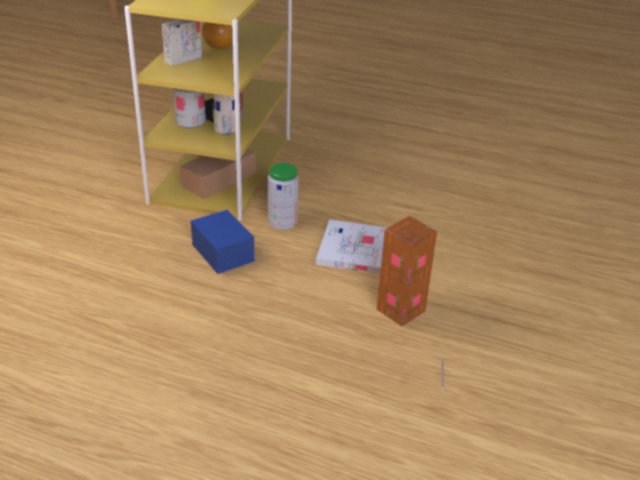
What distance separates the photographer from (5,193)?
1904 millimetres

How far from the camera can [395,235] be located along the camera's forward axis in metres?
1.467

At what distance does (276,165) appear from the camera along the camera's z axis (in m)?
1.770

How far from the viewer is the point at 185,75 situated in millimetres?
1725

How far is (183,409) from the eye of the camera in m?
1.360

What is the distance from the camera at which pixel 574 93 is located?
250.8 centimetres

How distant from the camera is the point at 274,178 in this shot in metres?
1.742

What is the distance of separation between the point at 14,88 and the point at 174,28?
2.958 feet

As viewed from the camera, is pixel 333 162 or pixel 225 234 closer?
pixel 225 234

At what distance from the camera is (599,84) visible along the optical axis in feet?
8.446

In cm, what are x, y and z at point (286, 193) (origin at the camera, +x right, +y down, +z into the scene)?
(-7.5, -10.4, 175.5)

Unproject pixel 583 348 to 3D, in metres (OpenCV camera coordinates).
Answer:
(0.512, 0.211, 1.525)

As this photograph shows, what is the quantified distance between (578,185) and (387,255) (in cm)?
77.6

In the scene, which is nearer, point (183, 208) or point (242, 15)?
point (242, 15)

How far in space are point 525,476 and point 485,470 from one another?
6.4 cm

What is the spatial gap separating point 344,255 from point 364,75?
40.40 inches

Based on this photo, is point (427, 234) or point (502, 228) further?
point (502, 228)

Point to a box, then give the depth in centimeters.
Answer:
(405, 270), 148.4 centimeters
